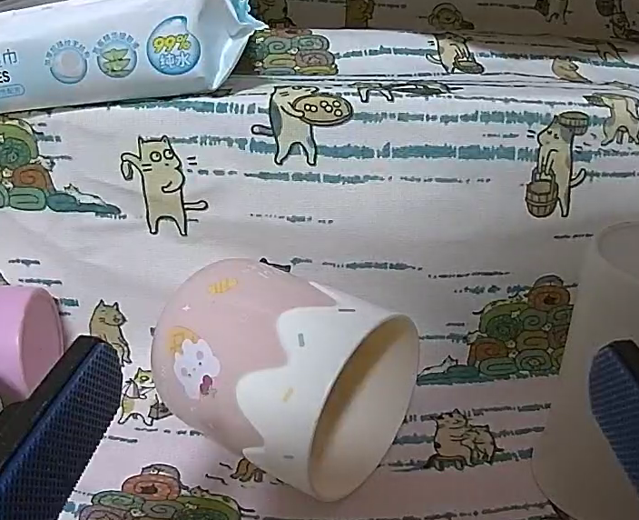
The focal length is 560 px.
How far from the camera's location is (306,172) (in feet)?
0.852

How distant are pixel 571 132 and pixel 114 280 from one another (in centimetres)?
24.9

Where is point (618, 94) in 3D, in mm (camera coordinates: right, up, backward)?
(166, 88, -267)

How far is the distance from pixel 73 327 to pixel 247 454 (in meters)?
0.146

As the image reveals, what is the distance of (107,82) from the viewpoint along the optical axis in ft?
0.758

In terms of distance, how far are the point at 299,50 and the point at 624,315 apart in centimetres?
25.0

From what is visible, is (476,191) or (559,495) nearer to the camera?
(559,495)

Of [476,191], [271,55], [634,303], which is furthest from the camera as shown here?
[271,55]

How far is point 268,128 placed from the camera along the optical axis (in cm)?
25.1

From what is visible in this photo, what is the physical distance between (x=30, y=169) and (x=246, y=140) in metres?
0.114

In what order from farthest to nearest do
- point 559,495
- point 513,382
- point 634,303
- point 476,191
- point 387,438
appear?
point 513,382 > point 476,191 > point 387,438 > point 559,495 > point 634,303

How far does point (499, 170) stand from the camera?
0.264 metres

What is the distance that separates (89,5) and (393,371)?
0.216 m

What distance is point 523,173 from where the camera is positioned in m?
0.265

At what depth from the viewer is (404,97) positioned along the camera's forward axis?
25.1cm

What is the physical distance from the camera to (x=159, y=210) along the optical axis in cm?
26.7

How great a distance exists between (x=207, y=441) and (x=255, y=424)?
7.2cm

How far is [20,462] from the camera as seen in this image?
0.240 ft

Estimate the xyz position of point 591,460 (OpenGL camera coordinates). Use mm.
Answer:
(102, -81, -188)

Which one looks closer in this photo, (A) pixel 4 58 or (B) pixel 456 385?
(A) pixel 4 58

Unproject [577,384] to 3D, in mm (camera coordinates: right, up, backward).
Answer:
(94, -49, -188)

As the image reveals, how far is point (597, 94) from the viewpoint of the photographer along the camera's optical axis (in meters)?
0.262
